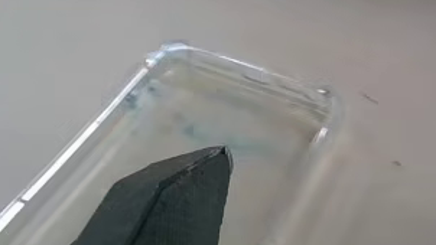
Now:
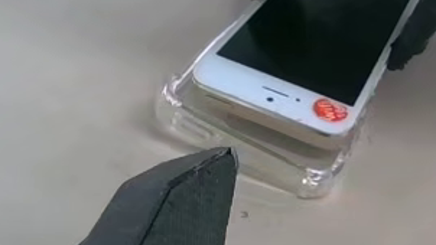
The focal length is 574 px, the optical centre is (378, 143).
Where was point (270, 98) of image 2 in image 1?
moved
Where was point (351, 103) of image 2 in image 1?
moved
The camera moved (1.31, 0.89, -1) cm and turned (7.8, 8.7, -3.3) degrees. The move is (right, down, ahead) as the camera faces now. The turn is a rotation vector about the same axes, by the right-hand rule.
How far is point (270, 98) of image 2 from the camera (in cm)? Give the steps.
Match in image 1: it moved, so can't triangulate
Estimated depth: about 17.5 cm
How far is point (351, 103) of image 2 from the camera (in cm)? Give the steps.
Match in image 1: it moved, so can't triangulate
Estimated depth: about 18.3 cm
